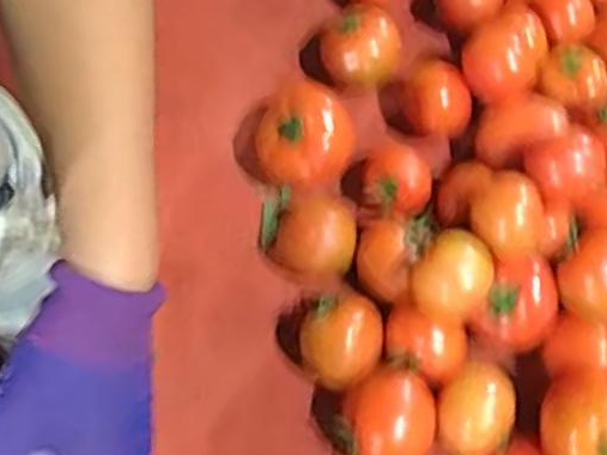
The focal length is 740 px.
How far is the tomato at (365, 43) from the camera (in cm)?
68.3
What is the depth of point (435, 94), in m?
0.637
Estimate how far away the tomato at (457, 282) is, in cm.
56.1
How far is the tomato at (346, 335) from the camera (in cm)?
57.8
